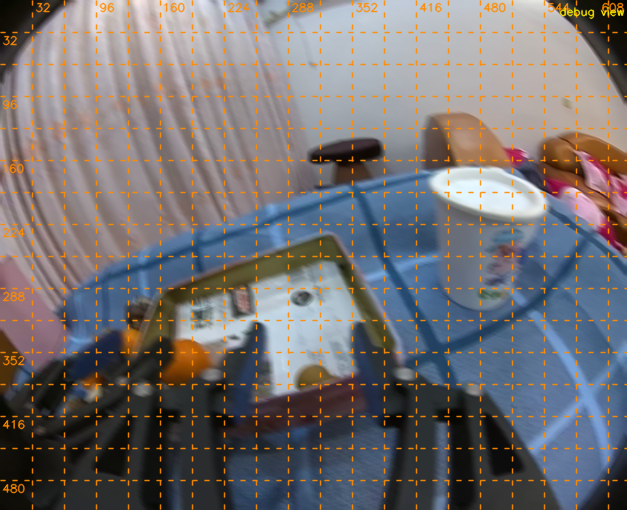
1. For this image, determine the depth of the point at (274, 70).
164.2 centimetres
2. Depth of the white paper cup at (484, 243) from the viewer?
12.3 centimetres
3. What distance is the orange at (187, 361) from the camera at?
15.5 centimetres
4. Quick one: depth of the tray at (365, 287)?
15.7 centimetres
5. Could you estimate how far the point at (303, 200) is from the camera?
27.8 centimetres
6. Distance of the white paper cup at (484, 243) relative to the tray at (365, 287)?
8.8 centimetres
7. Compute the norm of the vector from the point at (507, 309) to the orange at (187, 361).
26.5 centimetres
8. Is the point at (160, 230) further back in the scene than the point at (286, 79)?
No
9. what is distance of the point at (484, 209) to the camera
11.0 centimetres
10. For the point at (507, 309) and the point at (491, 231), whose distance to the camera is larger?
The point at (507, 309)
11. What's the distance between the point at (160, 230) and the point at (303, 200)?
112.5 centimetres
